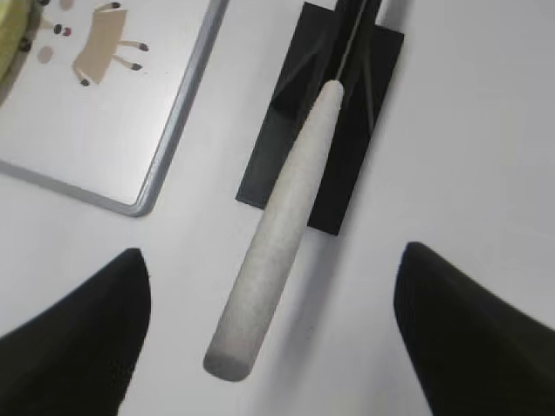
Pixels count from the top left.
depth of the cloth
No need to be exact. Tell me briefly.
No cloth in view, so I can't say.
How far is the surface at (x=165, y=130) from where the picture was taken? No need to be exact. Tell me briefly.
The depth at the surface at (x=165, y=130) is 12 in.
Find the handle. Give the pixel, then the depth in inches.
(x=277, y=235), 7 in
